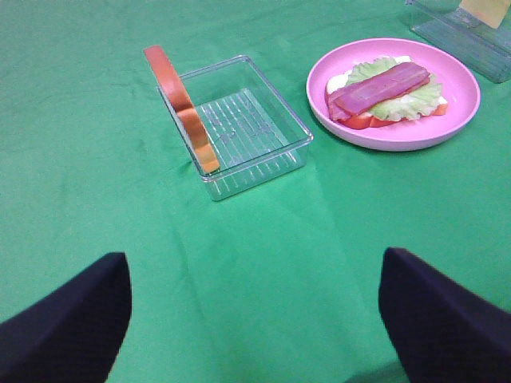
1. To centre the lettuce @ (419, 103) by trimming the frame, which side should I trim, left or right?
Left
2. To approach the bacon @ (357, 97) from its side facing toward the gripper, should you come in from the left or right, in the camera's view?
Left
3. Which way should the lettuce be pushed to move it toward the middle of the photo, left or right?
Left
